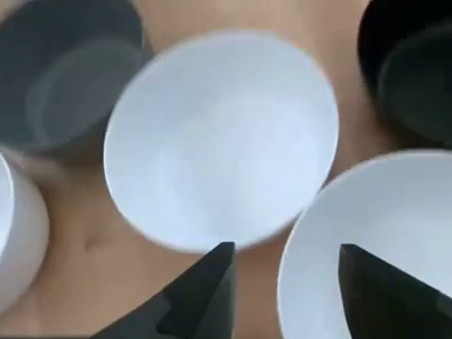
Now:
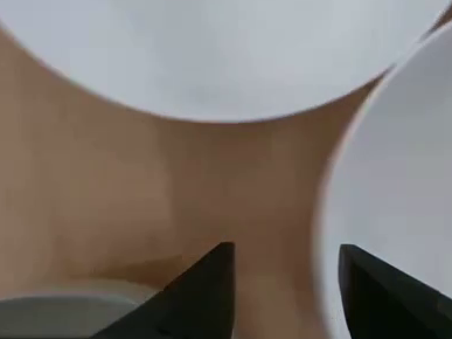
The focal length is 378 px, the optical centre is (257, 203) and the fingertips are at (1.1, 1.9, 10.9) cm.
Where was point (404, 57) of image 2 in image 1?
[312, 199]
